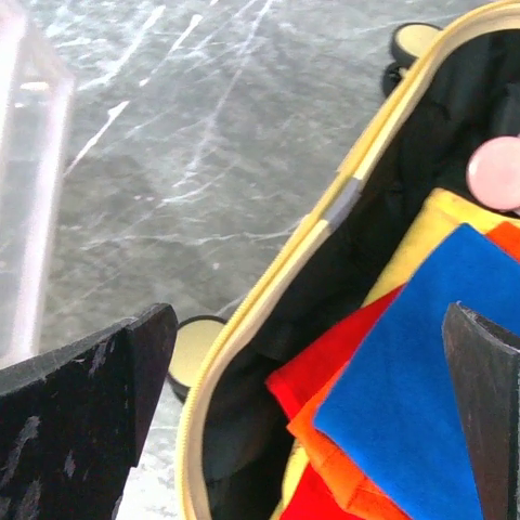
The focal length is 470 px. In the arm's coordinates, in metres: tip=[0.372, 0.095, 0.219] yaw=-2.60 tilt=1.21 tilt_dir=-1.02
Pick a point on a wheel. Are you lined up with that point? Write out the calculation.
Wheel: pixel (198, 329)
Where the gripper would land if lowered vertically: (325, 367)
Gap right in the image: about -0.085 m
Gap up in the image: about 0.027 m
Image right, in the arm's axes = (cos(yaw), sin(yaw)) = (cos(-2.60), sin(-2.60)) = (-0.857, -0.516)
Image up, in the arm's axes = (-sin(yaw), cos(yaw)) = (0.516, -0.857)
Move = gap right * image right + gap up * image up = -0.085 * (-0.857, -0.516) + 0.027 * (0.516, -0.857) = (0.087, 0.021) m
New position = tip + move = (0.372, 0.095) + (0.087, 0.021) = (0.459, 0.116) m
Length of the move = sqrt(0.087^2 + 0.021^2) = 0.089 m
Lined up (within 0.02 m)? 0.089 >= 0.02, so no
